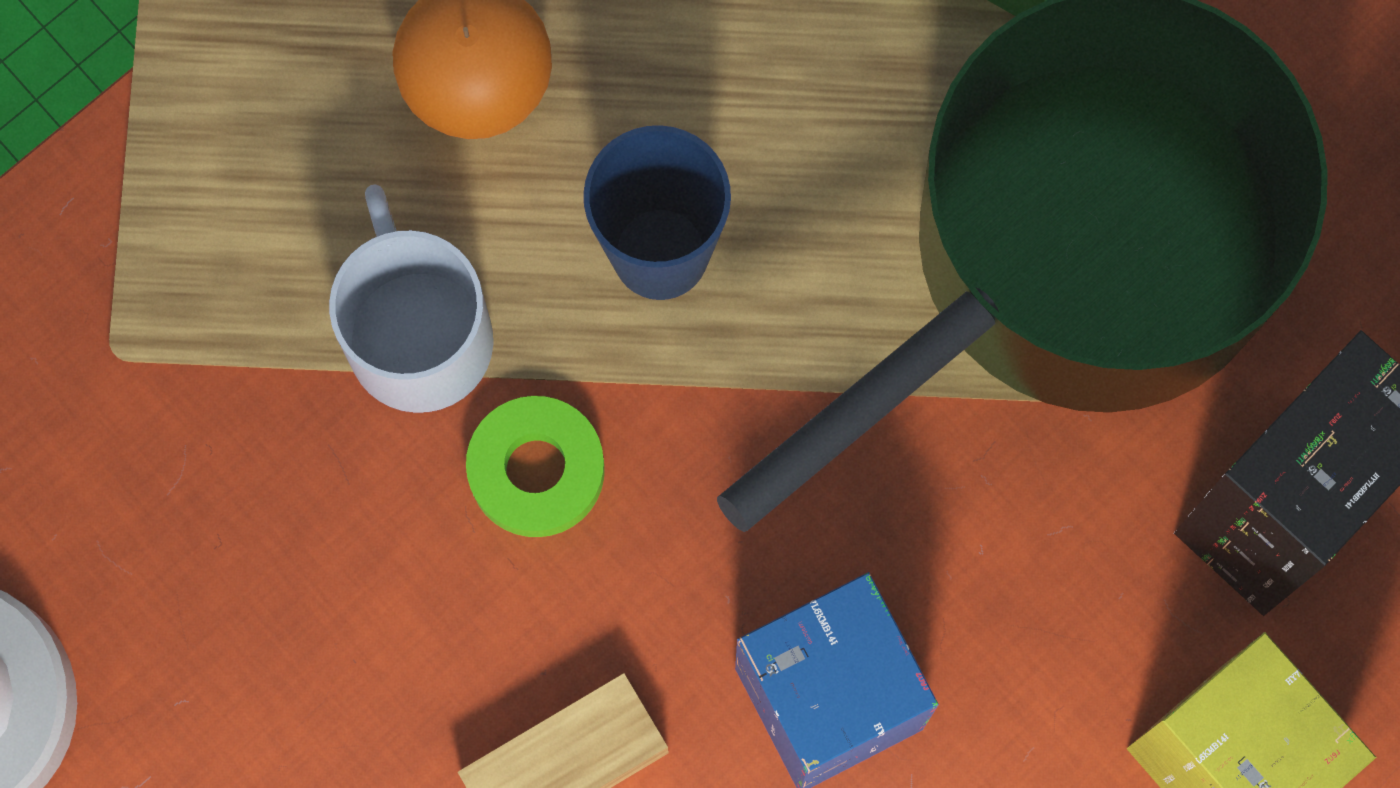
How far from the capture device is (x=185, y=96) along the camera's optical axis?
168.3 centimetres

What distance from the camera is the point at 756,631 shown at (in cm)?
150.4

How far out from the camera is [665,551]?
5.353ft

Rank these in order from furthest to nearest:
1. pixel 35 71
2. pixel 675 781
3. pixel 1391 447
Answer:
1. pixel 35 71
2. pixel 675 781
3. pixel 1391 447

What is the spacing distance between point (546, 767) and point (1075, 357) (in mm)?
338

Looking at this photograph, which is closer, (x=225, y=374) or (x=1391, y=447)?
(x=1391, y=447)

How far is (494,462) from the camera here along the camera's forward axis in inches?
63.89

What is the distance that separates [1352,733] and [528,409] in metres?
0.455

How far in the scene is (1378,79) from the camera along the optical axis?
1.686 metres

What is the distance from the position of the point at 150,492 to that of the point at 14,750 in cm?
15.5

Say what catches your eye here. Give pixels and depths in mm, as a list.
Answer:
- cup (657, 208): 1663 mm

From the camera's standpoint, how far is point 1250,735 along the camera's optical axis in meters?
1.479

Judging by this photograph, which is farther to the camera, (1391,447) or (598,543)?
(598,543)

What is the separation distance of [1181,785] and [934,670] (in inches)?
5.71

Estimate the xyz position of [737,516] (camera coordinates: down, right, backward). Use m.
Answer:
(0.059, 0.018, -1.493)

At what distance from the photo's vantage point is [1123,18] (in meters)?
1.610

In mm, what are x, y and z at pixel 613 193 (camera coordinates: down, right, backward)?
(-104, -45, -1610)

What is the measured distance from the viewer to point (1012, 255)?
1659 millimetres
